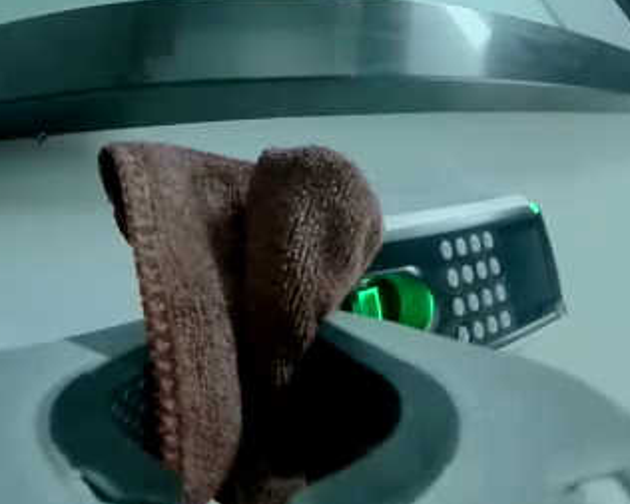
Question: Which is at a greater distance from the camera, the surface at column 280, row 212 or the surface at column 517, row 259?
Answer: The surface at column 517, row 259

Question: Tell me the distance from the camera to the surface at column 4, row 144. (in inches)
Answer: About 4.8 inches

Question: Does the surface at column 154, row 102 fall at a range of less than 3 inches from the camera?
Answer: No

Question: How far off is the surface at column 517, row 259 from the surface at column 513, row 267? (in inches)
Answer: About 0.2 inches

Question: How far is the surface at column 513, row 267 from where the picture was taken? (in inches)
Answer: About 6.2 inches

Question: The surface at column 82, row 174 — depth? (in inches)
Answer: About 5.3 inches

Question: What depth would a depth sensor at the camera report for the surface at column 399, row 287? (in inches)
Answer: About 5.4 inches

